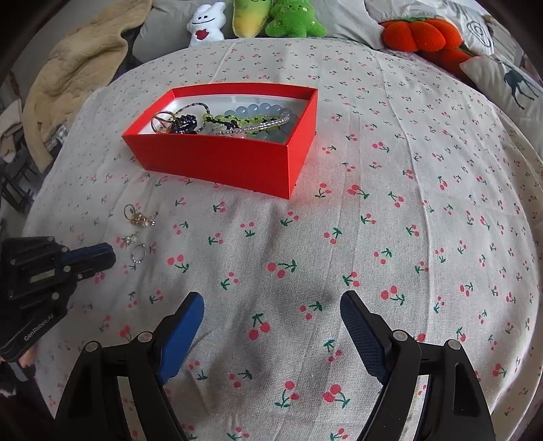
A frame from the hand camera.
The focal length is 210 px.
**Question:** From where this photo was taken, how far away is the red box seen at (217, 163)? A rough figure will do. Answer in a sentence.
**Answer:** From where the picture was taken, the red box seen at (217, 163) is about 15 centimeters away.

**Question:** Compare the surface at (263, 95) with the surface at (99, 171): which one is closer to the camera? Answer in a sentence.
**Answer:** Weighing the surface at (263, 95) against the surface at (99, 171) for camera distance, the nearer is the surface at (263, 95).

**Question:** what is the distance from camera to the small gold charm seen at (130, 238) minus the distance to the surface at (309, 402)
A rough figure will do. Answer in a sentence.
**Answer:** With the surface at (309, 402) set to zero depth, the small gold charm seen at (130, 238) sits at 7 centimeters.

